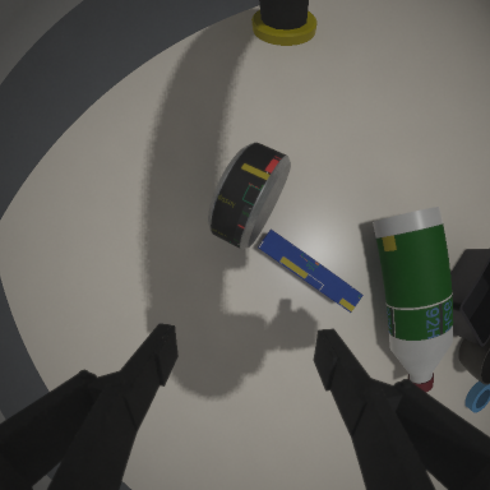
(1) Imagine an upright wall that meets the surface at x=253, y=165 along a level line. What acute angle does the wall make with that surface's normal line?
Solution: about 19 deg
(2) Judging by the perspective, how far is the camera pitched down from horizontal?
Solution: about 82 deg
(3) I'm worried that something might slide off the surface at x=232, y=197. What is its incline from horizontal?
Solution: about 17 deg
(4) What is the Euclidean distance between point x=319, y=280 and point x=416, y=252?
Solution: about 83 mm
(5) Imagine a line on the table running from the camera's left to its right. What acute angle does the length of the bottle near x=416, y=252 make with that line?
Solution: about 79 deg
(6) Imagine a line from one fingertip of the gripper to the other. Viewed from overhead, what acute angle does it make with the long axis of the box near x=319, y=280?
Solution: about 33 deg
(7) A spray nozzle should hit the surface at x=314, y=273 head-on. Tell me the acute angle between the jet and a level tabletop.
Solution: about 90 deg
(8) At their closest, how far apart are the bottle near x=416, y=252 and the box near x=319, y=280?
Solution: about 28 mm
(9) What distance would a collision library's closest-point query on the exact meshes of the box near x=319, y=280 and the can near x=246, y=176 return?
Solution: about 7 mm
